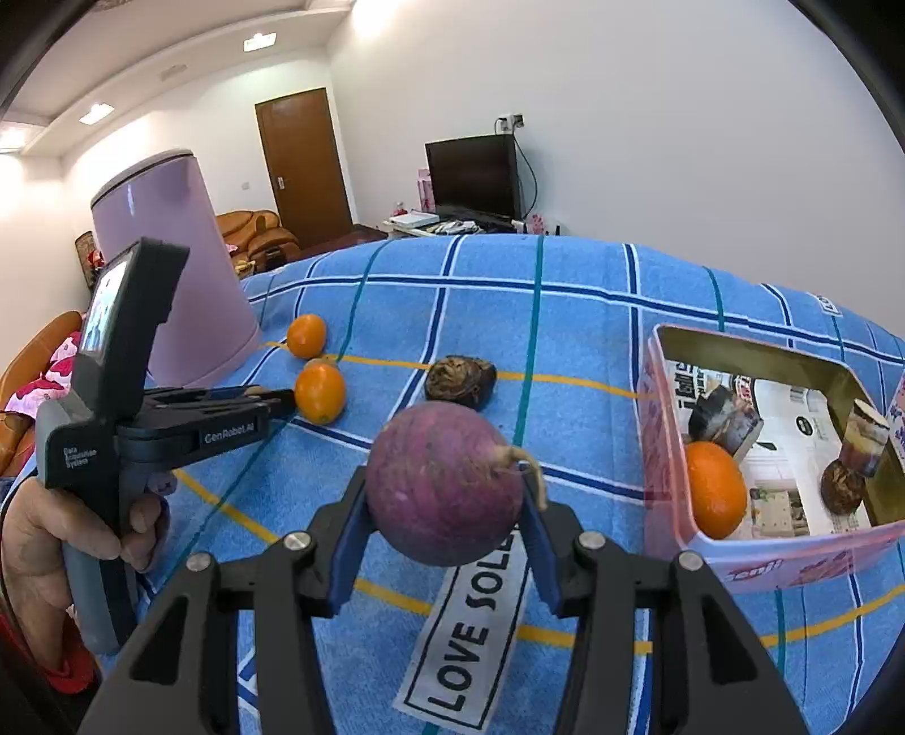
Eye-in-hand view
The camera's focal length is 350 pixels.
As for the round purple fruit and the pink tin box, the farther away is the pink tin box.
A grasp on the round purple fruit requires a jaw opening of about 0.048 m.
